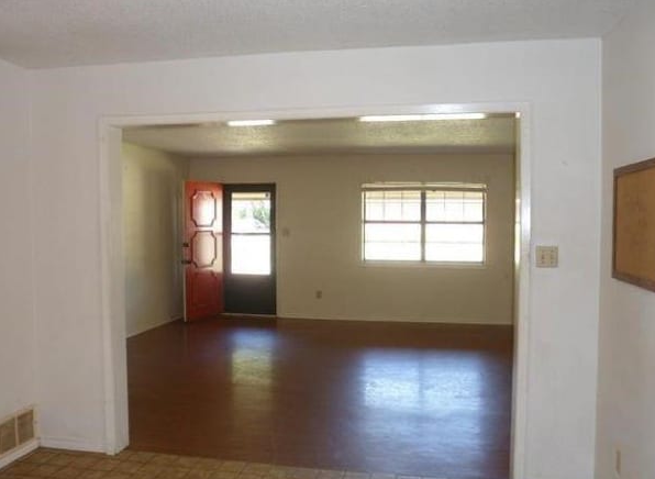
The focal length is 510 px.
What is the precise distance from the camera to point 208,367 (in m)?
5.09

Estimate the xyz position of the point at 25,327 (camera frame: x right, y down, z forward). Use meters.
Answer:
(-1.84, 0.54, 3.13)

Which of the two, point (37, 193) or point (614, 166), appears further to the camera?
point (37, 193)

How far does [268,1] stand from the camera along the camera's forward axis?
2.11 m

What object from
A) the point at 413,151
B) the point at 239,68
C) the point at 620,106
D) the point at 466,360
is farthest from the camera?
the point at 413,151

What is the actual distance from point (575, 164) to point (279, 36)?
1.61 metres

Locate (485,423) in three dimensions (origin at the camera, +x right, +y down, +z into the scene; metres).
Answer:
(1.13, 1.32, 3.66)

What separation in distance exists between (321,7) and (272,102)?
2.44 ft

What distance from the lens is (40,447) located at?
319 cm

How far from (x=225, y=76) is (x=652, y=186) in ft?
7.04

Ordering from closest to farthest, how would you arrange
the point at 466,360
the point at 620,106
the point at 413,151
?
the point at 620,106
the point at 466,360
the point at 413,151

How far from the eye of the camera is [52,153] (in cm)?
312

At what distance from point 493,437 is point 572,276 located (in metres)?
1.42

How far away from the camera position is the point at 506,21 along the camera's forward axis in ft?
7.53

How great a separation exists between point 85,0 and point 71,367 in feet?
7.03

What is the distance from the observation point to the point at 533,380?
2.62 metres

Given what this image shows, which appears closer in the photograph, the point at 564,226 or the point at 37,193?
the point at 564,226

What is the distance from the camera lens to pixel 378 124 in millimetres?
4880

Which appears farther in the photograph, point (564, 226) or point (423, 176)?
point (423, 176)

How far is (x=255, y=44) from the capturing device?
8.62ft

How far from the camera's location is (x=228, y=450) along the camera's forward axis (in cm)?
324

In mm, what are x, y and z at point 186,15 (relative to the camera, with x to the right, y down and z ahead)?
(-627, -993, 2261)

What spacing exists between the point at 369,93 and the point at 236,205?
5.38 metres
